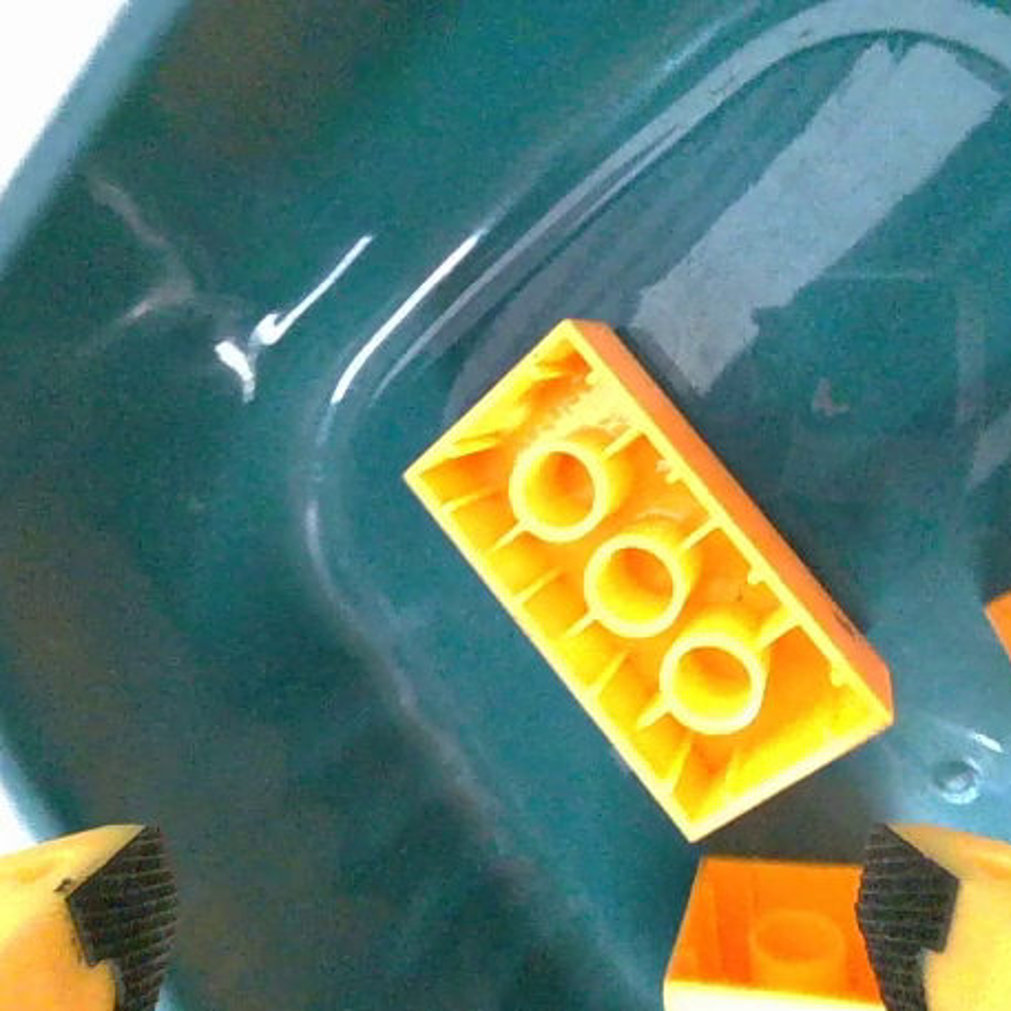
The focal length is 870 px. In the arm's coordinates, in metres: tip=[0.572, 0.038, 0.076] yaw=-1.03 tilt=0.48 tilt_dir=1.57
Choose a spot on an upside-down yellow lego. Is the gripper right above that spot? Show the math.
Upside-down yellow lego: at (647, 580)
Where the gripper would land: (607, 753)
Gap right in the image ~ 0.004 m
Gap up in the image ~ 0.023 m
Image right, in the arm's axes = (cos(yaw), sin(yaw)) = (cos(-1.03), sin(-1.03)) = (0.515, -0.857)
Image up, in the arm's axes = (-sin(yaw), cos(yaw)) = (0.857, 0.515)
Move = gap right * image right + gap up * image up = 0.004 * (0.515, -0.857) + 0.023 * (0.857, 0.515) = (0.022, 0.008) m
Goal = tip + move = (0.572, 0.038) + (0.022, 0.008) = (0.594, 0.046) m
Distance to move = sqrt(0.022**2 + 0.008**2) = 0.023 m
Lined up (within 0.02 m)? 0.023 >= 0.02, so no
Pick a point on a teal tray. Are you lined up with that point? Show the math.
Teal tray: at (138, 443)
Where the gripper would land: (607, 753)
Gap right in the image ~ -0.057 m
Gap up in the image ~ 0.043 m
Image right, in the arm's axes = (cos(yaw), sin(yaw)) = (cos(-1.03), sin(-1.03)) = (0.515, -0.857)
Image up, in the arm's axes = (-sin(yaw), cos(yaw)) = (0.857, 0.515)
Move = gap right * image right + gap up * image up = -0.057 * (0.515, -0.857) + 0.043 * (0.857, 0.515) = (0.007, 0.071) m
Goal = tip + move = (0.572, 0.038) + (0.007, 0.071) = (0.579, 0.109) m
Distance to move = sqrt(0.007**2 + 0.071**2) = 0.071 m
Lined up (within 0.02 m)? 0.071 >= 0.02, so no
